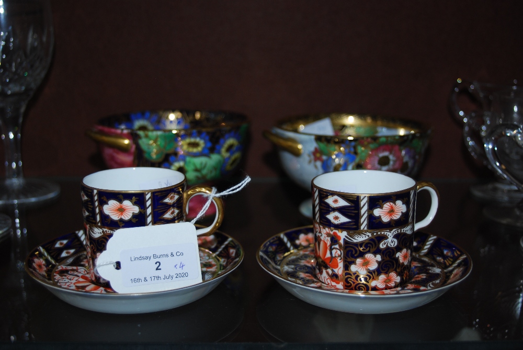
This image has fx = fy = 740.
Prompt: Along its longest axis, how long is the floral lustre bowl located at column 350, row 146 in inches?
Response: 4.5 inches.

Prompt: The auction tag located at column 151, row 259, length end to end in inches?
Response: 2.1 inches.

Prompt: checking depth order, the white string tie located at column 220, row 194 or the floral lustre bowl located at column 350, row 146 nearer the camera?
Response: The white string tie.

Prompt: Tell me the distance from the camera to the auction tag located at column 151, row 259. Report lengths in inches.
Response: 15.6 inches.

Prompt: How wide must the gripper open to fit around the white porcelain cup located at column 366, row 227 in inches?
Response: 2.3 inches.

